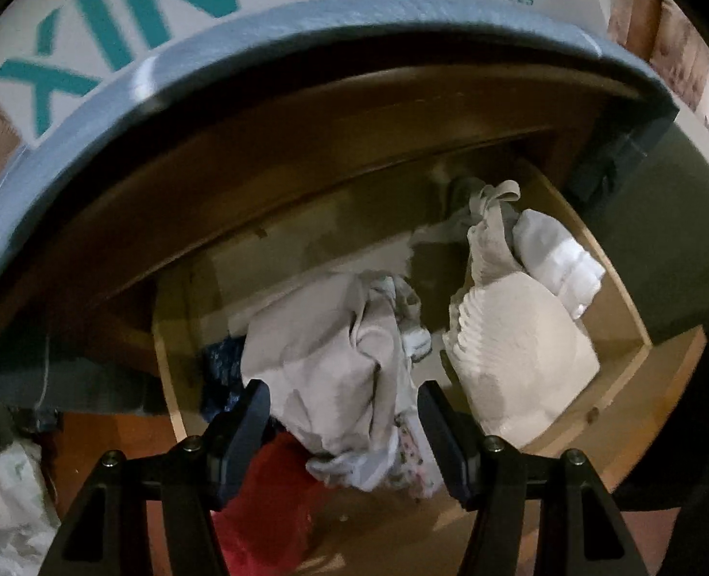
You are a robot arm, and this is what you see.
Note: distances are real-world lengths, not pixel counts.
(1) The spot at <169, 360> from the spot at <541, 350>, distance?
Solution: 27.1 cm
(2) What depth does the camera see the spot at <541, 350> at?
Solution: 17.6 cm
(3) How far is the spot at <215, 367> from me, looking through this camera?
Solution: 21.5 cm
(4) depth of the spot at <405, 439>
Solution: 18.3 cm
